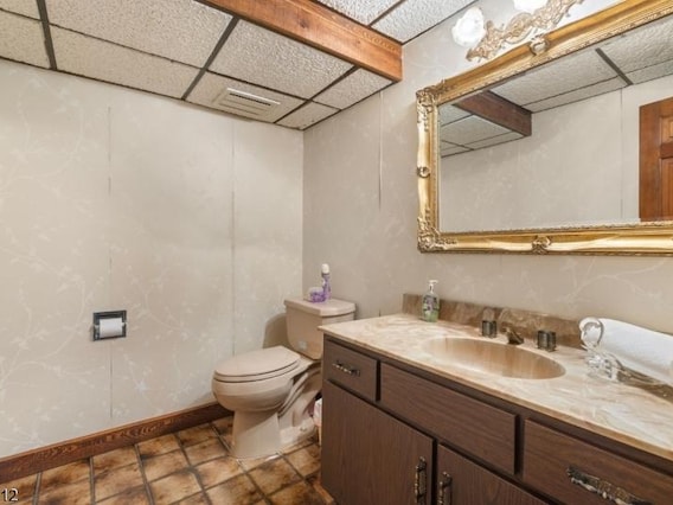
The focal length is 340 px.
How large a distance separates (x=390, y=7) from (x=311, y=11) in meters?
0.34

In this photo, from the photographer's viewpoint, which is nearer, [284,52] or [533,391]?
[533,391]

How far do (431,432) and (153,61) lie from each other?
1.92 meters

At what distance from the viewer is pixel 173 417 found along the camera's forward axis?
204cm

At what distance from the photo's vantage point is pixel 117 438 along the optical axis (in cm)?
187

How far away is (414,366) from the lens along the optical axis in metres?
1.04

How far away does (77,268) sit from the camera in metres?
1.77

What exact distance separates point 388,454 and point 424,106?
4.76 ft

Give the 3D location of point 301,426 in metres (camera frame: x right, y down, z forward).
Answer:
(-0.21, 1.02, 2.01)

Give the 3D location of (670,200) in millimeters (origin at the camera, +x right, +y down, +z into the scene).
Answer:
(938, -145, 980)

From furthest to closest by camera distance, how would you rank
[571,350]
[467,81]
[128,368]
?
[128,368] > [467,81] > [571,350]

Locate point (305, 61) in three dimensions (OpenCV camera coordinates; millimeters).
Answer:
(-147, -892, 1599)

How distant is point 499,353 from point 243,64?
1.66 metres

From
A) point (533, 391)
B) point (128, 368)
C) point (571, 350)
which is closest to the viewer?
point (533, 391)

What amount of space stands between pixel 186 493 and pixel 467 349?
1.39 metres

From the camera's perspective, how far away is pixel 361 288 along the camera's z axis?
2038mm

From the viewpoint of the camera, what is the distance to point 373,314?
6.40ft

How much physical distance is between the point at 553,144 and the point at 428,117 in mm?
569

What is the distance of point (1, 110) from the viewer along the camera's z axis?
62.3 inches

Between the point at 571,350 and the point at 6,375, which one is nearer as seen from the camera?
the point at 571,350

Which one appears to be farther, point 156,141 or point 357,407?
point 156,141

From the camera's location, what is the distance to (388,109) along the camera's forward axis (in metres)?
1.84

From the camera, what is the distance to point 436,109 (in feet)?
5.17
